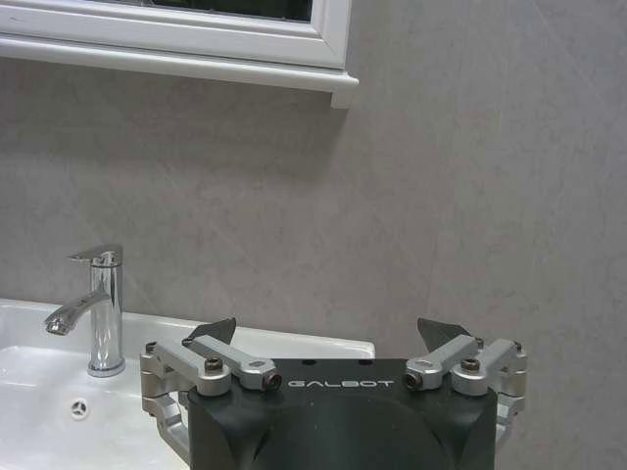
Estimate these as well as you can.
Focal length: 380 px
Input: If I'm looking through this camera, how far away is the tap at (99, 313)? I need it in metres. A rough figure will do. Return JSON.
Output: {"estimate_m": 0.55}
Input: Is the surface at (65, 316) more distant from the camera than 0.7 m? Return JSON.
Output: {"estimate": false}
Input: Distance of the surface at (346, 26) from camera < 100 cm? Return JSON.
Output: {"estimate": true}
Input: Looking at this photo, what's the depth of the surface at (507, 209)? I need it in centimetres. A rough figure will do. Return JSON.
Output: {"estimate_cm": 61}
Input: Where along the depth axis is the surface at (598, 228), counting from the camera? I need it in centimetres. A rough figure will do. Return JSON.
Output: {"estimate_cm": 61}
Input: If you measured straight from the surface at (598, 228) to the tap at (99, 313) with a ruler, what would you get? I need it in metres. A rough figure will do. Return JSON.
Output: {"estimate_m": 0.77}
